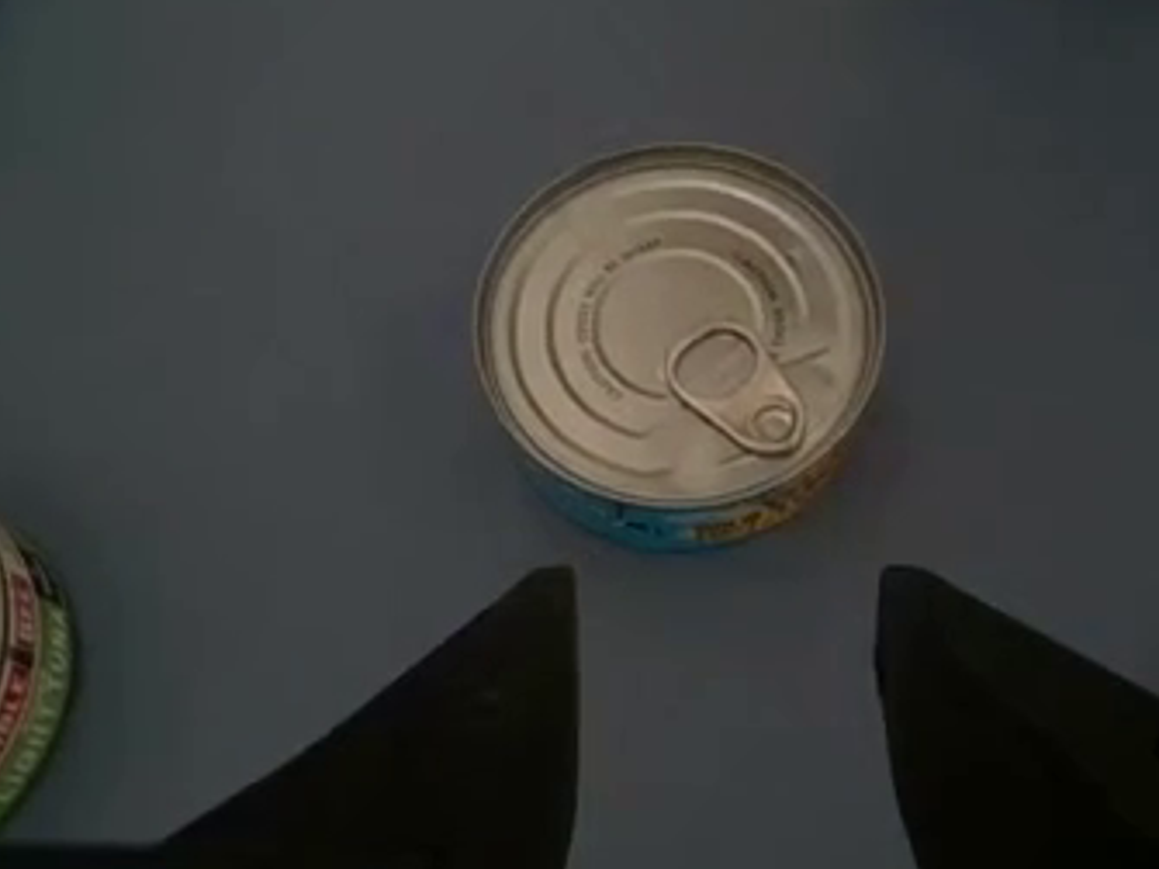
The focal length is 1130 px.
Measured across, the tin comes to 3.3 in.
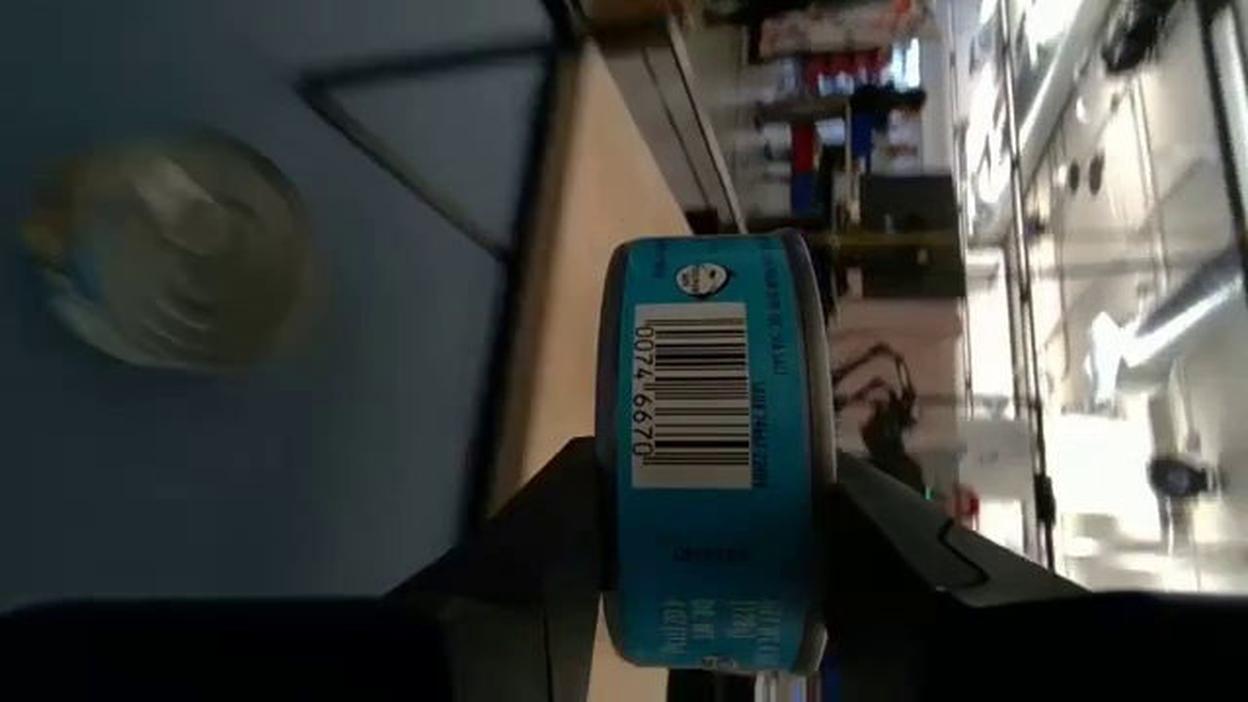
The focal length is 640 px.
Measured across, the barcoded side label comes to 0.7 in.
